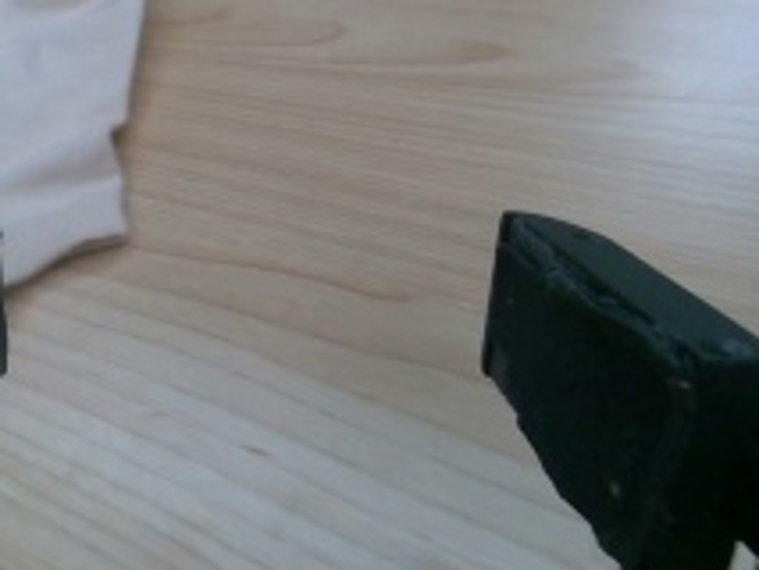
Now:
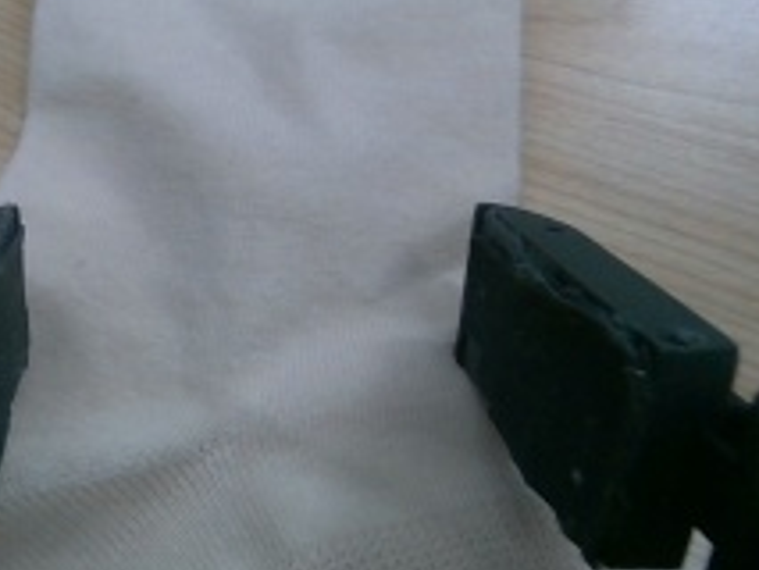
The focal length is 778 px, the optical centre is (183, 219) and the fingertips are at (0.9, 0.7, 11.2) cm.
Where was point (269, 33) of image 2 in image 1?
[41, 49]
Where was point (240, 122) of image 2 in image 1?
[15, 87]
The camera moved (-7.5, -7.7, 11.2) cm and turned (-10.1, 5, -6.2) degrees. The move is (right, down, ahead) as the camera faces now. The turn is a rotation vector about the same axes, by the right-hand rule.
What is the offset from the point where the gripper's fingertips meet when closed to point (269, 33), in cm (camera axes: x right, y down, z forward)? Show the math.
Match in image 1: (41, 49)
Lens distortion: small
Without the rotation = (41, 49) rotated by (10.1, -5, 6.2) degrees = (-12, -127)
Parallax in x = -12 - 269 = -281 px
Pixels from centre = -12 - 183 = -195 px
Depth = (focal length × move right - pixels from centre × move ahead) / parallax = (778 × (-7.5) - (-195) × 11.2) / (-281) = (-5835 - (-2184)) / (-281) = -3651 / (-281) = 13.0 cm
Right of the camera = (x - centre x) × depth / focal length = (269 - 183) × 13.0 / 778 = 1.4 cm
Down from the camera = (y - centre y) × depth / focal length = (33 - 219) × 13.0 / 778 = -3.1 cm
From the fingertips = (right, down, depth) - fingertips = (1.4, -3.1, 13.0) - (0.9, 0.7, 11.2) = (0.5, -3.8, 1.8) cm
Between the fingers? no
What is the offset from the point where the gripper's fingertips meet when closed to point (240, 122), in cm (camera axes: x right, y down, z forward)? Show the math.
Match in image 1: (15, 87)
Lens distortion: small
Without the rotation = (15, 87) rotated by (10.1, -5, 6.2) degrees = (-44, -88)
Parallax in x = -44 - 240 = -284 px
Pixels from centre = -44 - 183 = -227 px
Depth = (focal length × move right - pixels from centre × move ahead) / parallax = (778 × (-7.5) - (-227) × 11.2) / (-284) = (-5835 - (-2542.4)) / (-284) = -3292.6 / (-284) = 11.6 cm
Right of the camera = (x - centre x) × depth / focal length = (240 - 183) × 11.6 / 778 = 0.8 cm
Down from the camera = (y - centre y) × depth / focal length = (122 - 219) × 11.6 / 778 = -1.4 cm
From the fingertips = (right, down, depth) - fingertips = (0.8, -1.4, 11.6) - (0.9, 0.7, 11.2) = (-0.1, -2.1, 0.4) cm
Between the fingers? no
